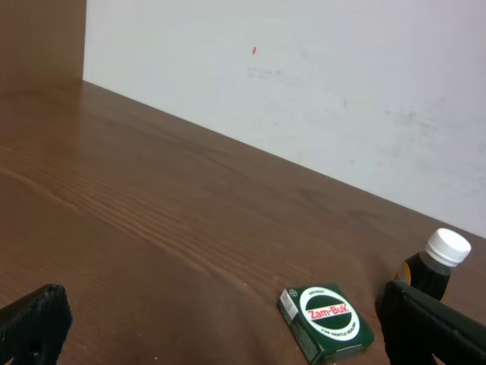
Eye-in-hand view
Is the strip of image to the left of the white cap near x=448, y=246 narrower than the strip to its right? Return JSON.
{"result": "no"}

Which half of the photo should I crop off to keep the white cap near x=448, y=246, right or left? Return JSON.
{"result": "left"}

